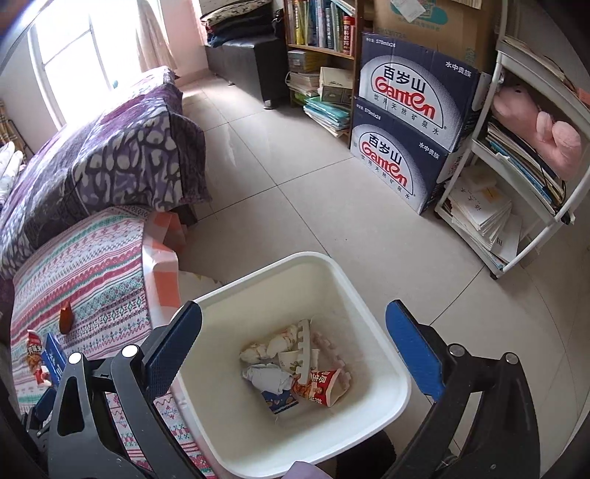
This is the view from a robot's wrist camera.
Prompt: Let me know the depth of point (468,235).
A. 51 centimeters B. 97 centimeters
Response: A

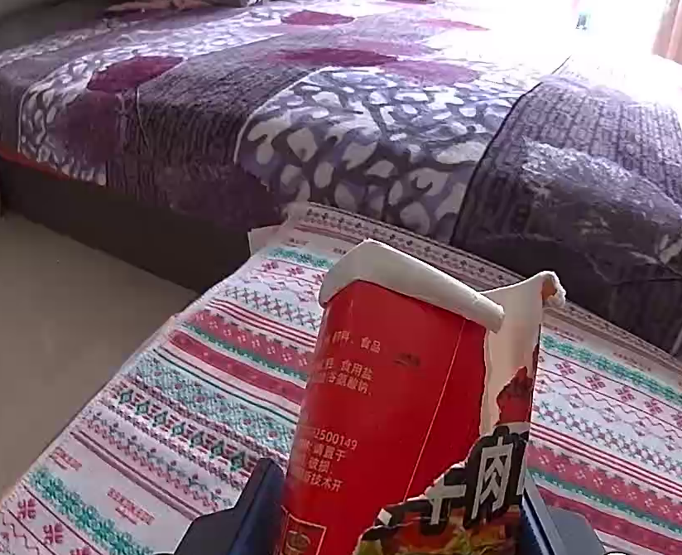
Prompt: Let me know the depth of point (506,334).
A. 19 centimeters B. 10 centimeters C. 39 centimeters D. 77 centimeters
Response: B

